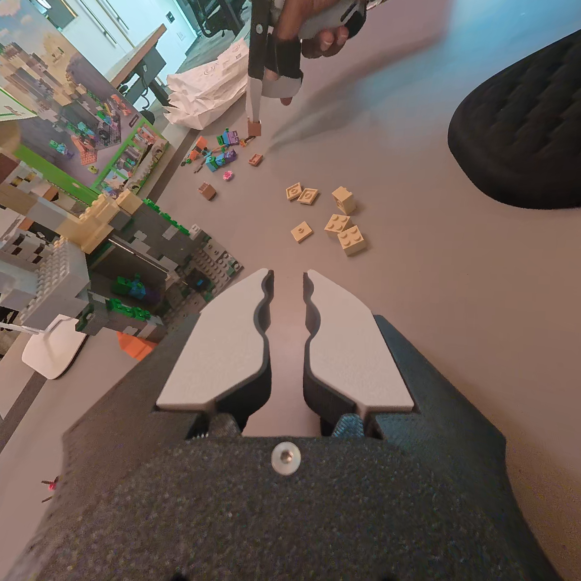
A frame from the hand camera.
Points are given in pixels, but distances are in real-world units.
Euclidean distance the spot at pixel <214, 263> to the spot at pixel <315, 55>: 25 centimetres
closer one (the spot at pixel <323, 154>, the spot at pixel <106, 402>): the spot at pixel <106, 402>
the spot at pixel <412, 28> camera depth: 29 centimetres
estimated depth of the spot at pixel <255, 408>: 7 centimetres
the spot at pixel <529, 450> distance from lens: 10 centimetres
the spot at pixel <315, 55> camera distance: 27 centimetres
